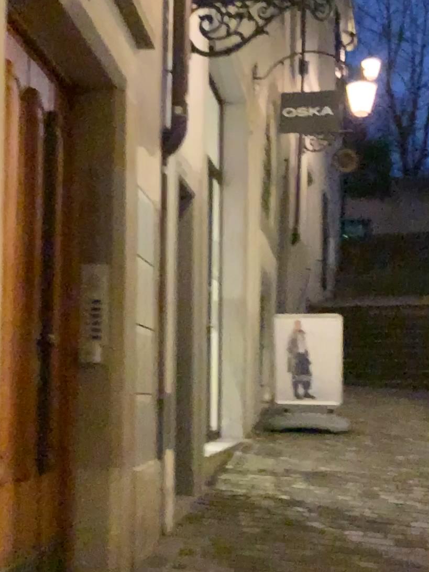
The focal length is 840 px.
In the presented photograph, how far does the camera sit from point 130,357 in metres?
3.70

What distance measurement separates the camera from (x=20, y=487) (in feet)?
9.66

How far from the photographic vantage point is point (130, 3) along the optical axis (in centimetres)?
377

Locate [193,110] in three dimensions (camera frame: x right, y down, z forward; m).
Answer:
(-0.13, -1.01, 4.88)

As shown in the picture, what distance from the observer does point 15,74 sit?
2902mm

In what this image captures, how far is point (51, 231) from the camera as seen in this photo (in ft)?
11.0

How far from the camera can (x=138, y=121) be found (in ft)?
12.7

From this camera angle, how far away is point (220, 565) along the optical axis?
3757 mm

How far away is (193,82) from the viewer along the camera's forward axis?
190 inches

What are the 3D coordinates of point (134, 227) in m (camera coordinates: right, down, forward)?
(-0.36, -0.26, 3.77)

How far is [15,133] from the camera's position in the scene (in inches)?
114
